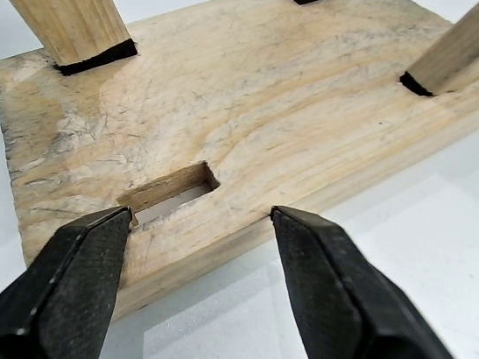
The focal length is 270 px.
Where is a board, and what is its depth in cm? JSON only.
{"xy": [261, 97], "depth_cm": 13.3}
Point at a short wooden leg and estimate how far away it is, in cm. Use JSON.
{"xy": [68, 10], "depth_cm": 13.1}
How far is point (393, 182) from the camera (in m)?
0.151
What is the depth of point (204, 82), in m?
0.140
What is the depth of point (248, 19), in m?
0.169
